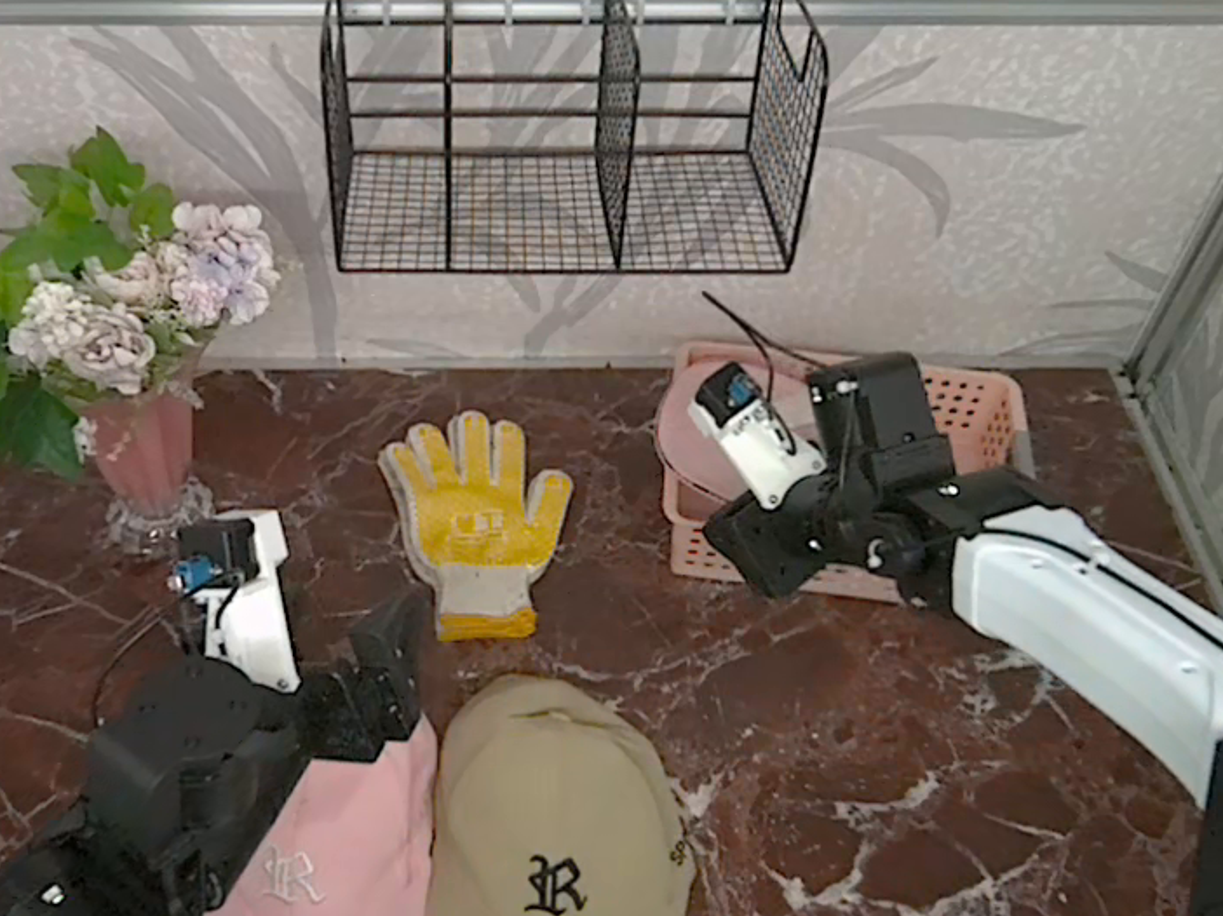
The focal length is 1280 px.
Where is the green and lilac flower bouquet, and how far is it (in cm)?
(93, 319), 84.3 cm
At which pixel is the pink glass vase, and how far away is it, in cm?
(159, 505), 107.1 cm
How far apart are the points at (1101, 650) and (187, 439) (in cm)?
70.8
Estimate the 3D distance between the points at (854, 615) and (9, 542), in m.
0.718
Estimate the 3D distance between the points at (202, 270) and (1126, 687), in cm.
63.3
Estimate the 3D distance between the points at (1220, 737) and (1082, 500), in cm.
68.4
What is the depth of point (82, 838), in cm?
58.6
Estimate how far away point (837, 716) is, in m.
0.995
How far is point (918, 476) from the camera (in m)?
0.727
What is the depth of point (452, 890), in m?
0.884
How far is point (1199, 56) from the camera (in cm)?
102.8
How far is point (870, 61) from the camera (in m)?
1.038
